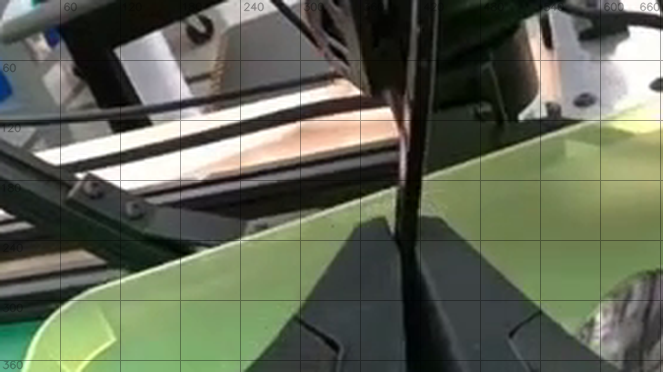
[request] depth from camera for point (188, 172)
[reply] 16.8 in
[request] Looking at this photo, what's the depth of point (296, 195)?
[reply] 14.2 in
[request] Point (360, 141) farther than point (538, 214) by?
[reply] 5.9 in
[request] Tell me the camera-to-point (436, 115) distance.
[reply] 10.9 in
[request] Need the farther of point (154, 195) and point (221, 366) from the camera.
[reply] point (154, 195)
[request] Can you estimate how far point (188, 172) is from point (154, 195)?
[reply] 1.3 in
